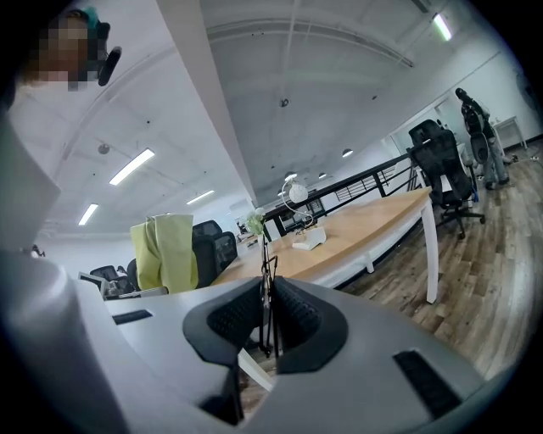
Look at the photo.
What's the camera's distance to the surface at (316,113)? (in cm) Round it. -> 307
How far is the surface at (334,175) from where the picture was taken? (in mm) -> 6914
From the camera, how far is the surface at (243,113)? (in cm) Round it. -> 247
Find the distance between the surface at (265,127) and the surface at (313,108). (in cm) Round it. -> 149
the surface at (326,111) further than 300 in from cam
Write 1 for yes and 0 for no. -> 0
